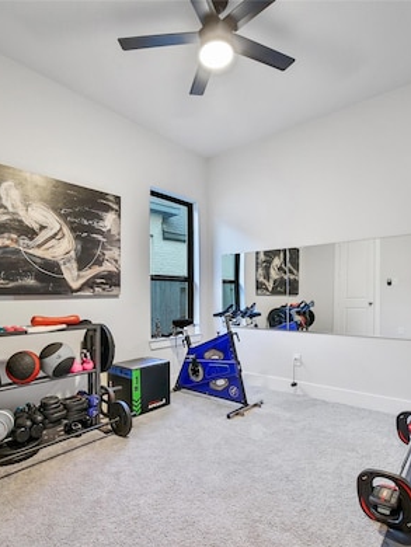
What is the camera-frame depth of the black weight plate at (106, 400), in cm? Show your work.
Opposite edges: (107, 385), (107, 416)
Actual span parallel to the image plane ≈ 26.3 cm
Span in pixels = 416 - 385 = 31 px
Focal length ≈ 330 px
Distance = focal length * actual span / span in pixels = 330 * 26.3 / 31 = 280.0 cm
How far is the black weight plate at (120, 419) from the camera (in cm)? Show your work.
Opposite edges: (117, 401), (124, 437)
Actual span parallel to the image plane ≈ 30.9 cm
Span in pixels = sqrt((124 - 117)^2 + (437 - 401)^2) = 37 px
Distance = focal length * actual span / span in pixels = 330 * 30.9 / 37 = 275.6 cm
